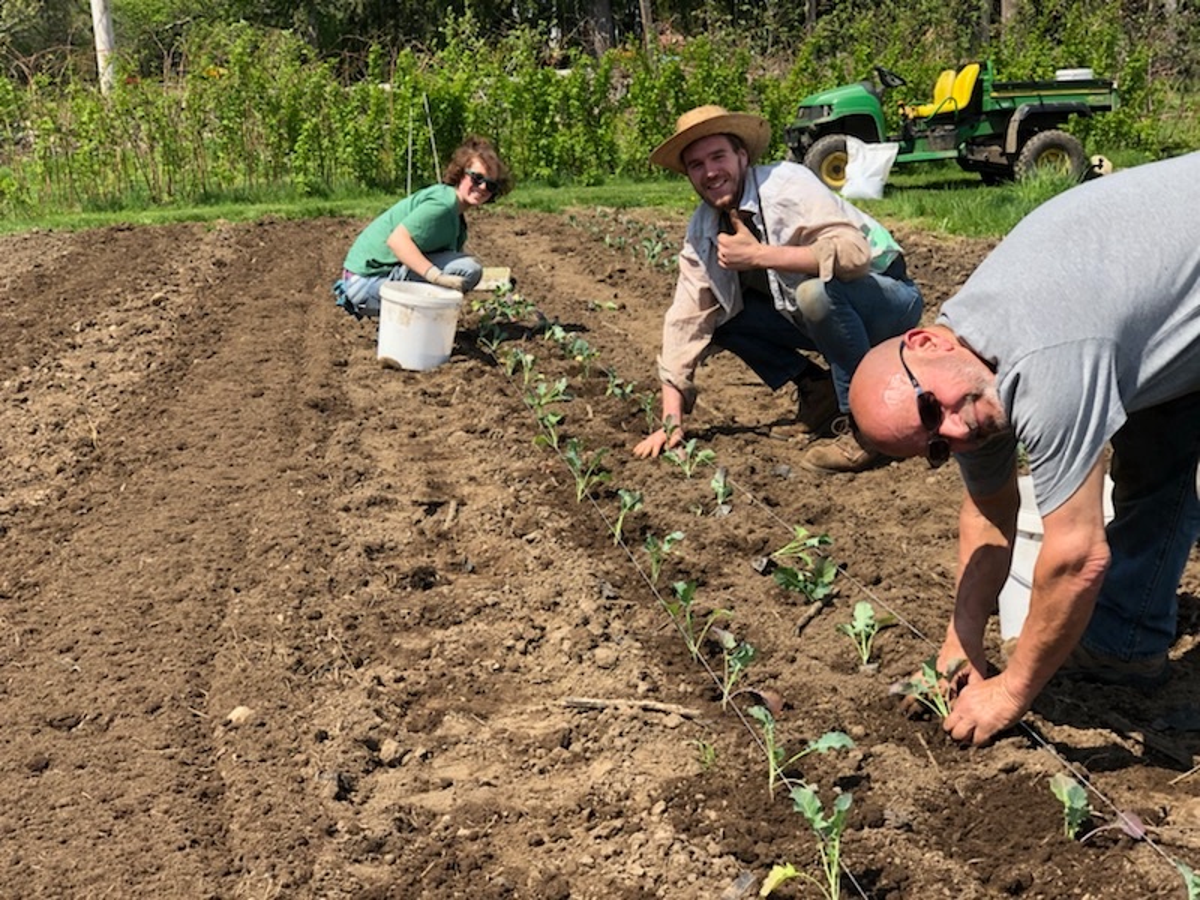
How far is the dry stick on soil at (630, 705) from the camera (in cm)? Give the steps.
Opposite edges: (563, 699), (700, 712)
True size ≈ 37.1 cm
Size in pixels = √((700 − 563)² + (712 − 699)²) = 138 px
Focal length ≈ 1290 px
Depth = focal length × true size ÷ size in pixels = 1290 × 37.1 ÷ 138 = 346.8 cm
